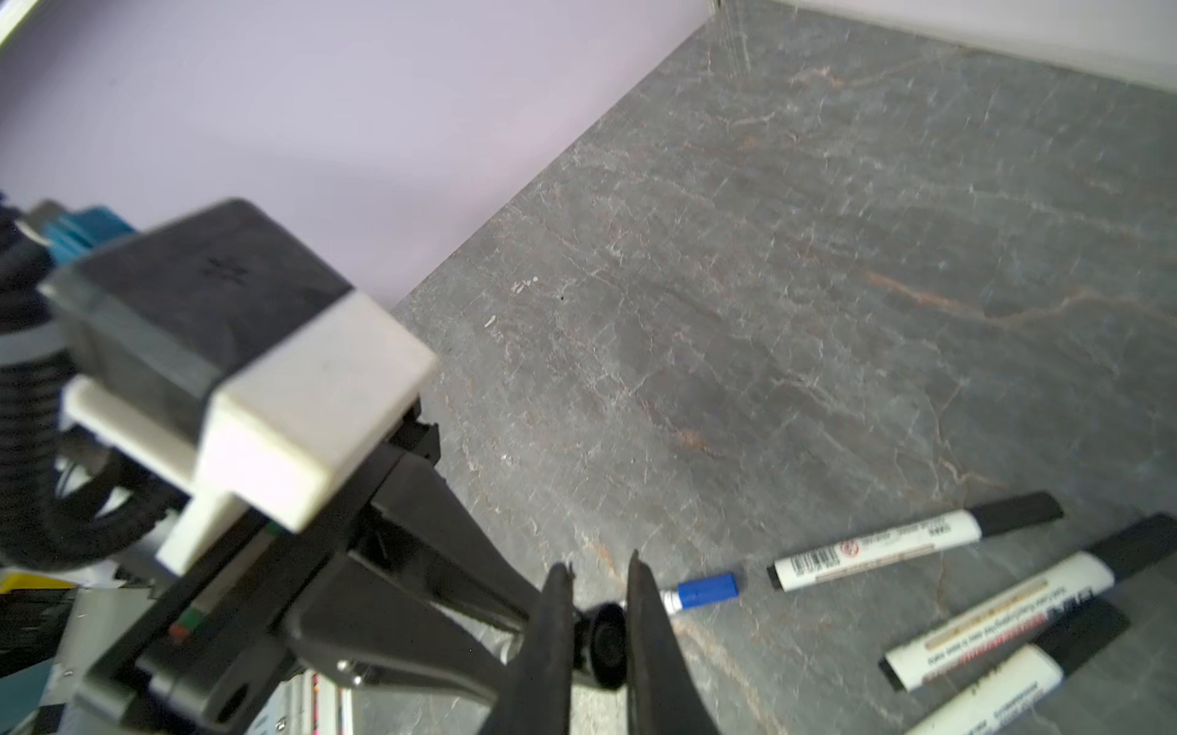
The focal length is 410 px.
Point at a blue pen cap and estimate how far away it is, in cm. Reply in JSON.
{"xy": [708, 590], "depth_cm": 24.6}
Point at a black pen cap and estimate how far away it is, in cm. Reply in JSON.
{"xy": [1085, 618], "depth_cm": 17.8}
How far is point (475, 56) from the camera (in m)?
0.483
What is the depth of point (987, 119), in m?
0.302
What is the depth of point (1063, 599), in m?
0.182
